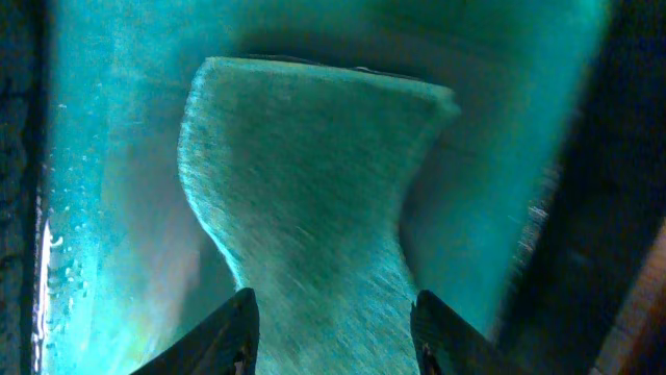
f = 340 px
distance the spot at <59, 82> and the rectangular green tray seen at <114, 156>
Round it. 3 centimeters
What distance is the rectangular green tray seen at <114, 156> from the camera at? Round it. 12 centimeters
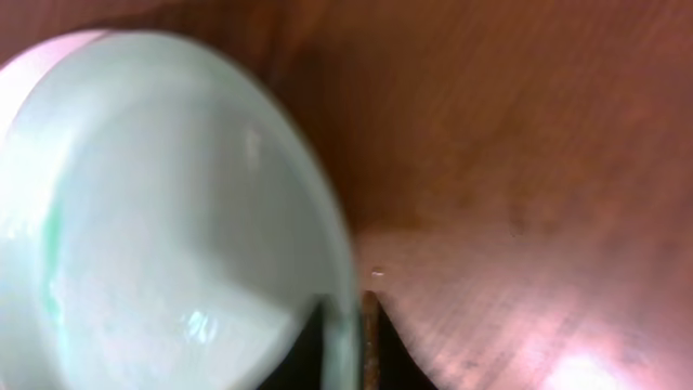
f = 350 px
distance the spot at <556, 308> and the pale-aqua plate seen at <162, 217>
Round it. 17 centimeters
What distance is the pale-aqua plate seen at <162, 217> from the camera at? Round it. 16 centimeters
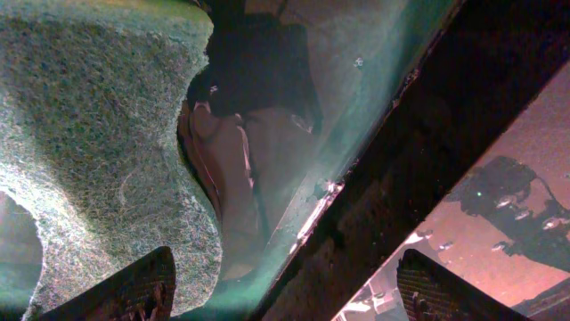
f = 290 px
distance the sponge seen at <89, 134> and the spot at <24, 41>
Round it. 3 centimeters
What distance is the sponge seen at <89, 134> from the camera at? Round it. 10 centimeters
